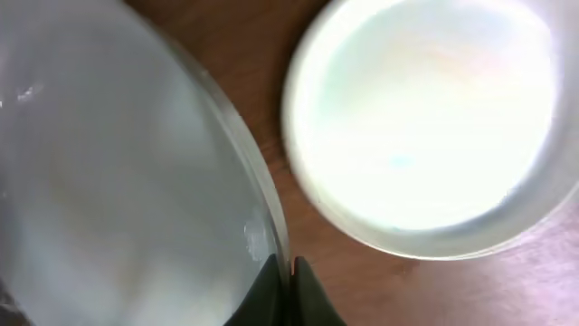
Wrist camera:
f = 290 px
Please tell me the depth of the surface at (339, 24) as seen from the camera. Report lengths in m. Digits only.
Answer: 0.191
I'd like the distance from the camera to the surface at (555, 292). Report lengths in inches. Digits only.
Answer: 7.8
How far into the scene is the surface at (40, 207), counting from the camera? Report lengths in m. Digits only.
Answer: 0.132
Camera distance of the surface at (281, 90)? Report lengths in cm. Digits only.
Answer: 21.7
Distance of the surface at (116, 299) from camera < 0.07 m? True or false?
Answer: False
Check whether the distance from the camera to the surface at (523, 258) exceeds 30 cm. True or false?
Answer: False
